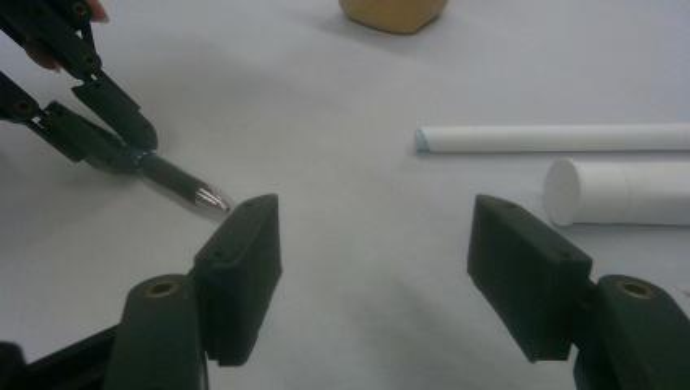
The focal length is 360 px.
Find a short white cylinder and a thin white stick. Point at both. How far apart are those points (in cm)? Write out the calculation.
Short white cylinder: at (617, 192), depth ≈ 13.2 cm
Thin white stick: at (562, 138), depth ≈ 16.6 cm
Offset in the image plane ≈ 2.6 cm
Depth offset = 16.6 − 13.2 = 3.4 cm
Straight-line distance = √(offset in the image plane² + depth offset²) = √(2.6² + 3.4²) = 4.3 cm
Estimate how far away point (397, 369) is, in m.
0.12
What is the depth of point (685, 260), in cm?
13.3
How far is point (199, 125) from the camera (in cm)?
20.8
